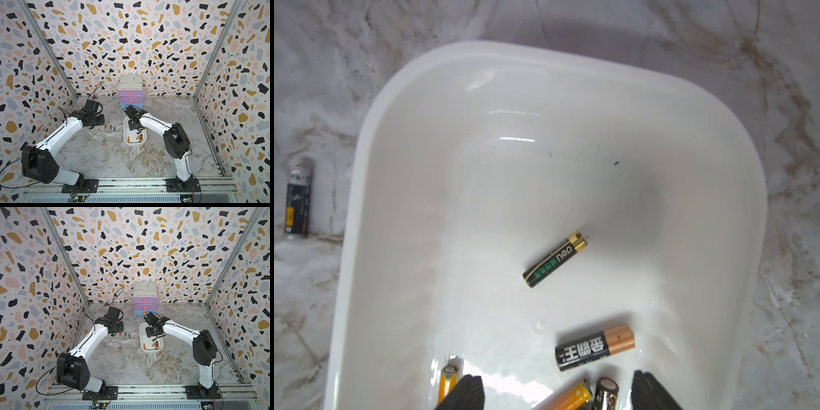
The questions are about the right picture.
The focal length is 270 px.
Which way and how far, horizontally and vertically, to line the fingers up with the plain orange battery near (560, 408)?
a: right 0 cm, up 8 cm b: right 0 cm, down 8 cm
=> b
Test item: indicate whether the black-and-copper battery near (595, 347) is located left or right of the gripper.
a: right b: left
=> a
Tell me how far into the scene the plain orange battery near (560, 408) sits, measured from the camera.
a: 4 cm b: 8 cm c: 17 cm
=> c
